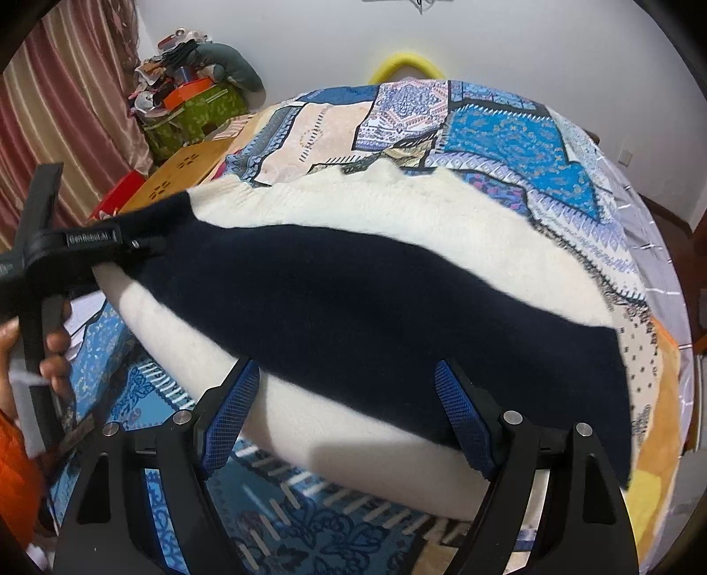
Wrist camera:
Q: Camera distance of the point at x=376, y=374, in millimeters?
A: Roughly 114 mm.
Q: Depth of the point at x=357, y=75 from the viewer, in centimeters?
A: Roughly 107.9 cm.
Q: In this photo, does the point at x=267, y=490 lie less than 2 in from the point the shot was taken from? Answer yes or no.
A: No.
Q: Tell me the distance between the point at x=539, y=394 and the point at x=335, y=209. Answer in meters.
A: Roughly 0.178 m.
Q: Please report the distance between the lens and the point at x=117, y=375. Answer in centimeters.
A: Roughly 19.4 cm.
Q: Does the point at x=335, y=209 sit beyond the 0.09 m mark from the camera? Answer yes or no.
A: Yes.
